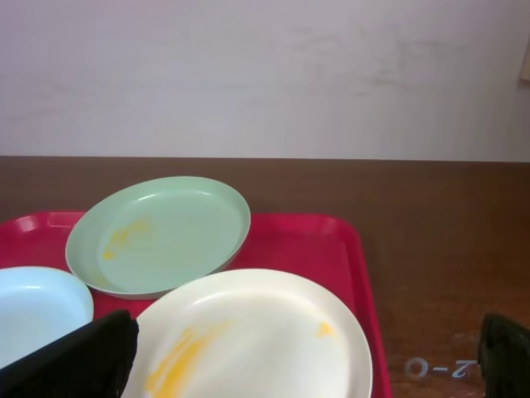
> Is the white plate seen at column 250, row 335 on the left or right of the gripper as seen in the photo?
Left
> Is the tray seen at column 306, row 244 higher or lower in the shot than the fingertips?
Higher
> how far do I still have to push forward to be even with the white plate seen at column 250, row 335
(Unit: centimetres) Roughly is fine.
15 cm
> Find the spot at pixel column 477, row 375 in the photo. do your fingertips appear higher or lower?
Higher
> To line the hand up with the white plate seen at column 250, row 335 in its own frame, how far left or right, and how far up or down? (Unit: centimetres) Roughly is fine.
Left by 5 cm, then down by 15 cm
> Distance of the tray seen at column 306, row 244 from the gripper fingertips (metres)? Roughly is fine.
0.31 m
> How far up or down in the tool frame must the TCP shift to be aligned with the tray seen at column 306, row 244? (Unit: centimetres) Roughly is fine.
Down by 15 cm
